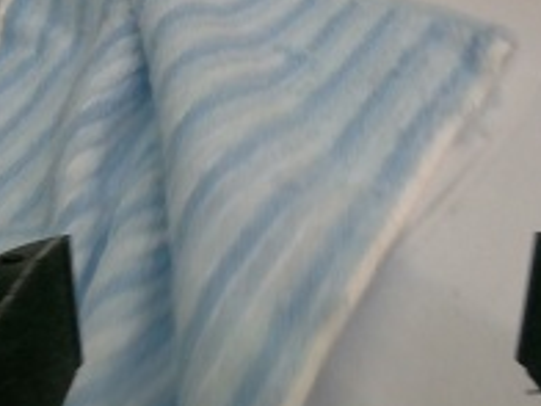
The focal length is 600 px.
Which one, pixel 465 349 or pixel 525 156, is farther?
pixel 525 156

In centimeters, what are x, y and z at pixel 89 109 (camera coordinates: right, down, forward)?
(-6.9, -3.5, 22.7)

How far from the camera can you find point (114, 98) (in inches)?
9.02

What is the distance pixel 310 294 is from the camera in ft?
0.563

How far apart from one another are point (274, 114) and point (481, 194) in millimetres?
76

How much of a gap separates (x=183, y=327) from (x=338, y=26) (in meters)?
0.148

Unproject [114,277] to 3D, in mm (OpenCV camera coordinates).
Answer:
(-49, 23, 184)

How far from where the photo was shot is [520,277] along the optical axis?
174 millimetres

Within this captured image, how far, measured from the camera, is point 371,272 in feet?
0.587

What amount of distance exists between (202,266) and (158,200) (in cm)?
3.9

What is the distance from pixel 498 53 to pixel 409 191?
0.076 m

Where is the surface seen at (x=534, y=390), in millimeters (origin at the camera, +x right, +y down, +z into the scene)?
(67, 48, 154)

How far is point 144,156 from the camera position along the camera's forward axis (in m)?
0.216

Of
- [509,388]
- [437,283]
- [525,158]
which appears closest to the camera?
[509,388]

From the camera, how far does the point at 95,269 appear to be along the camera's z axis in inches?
7.38

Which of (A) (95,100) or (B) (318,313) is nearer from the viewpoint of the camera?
(B) (318,313)

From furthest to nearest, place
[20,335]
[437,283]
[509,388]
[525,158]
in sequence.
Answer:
[525,158]
[437,283]
[509,388]
[20,335]

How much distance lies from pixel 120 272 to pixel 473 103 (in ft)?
0.445

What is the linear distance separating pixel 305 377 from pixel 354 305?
0.027 m

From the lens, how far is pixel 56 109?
0.239 m

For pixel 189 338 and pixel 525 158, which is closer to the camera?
pixel 189 338

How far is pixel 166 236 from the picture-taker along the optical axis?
0.631ft

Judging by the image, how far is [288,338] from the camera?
0.163m
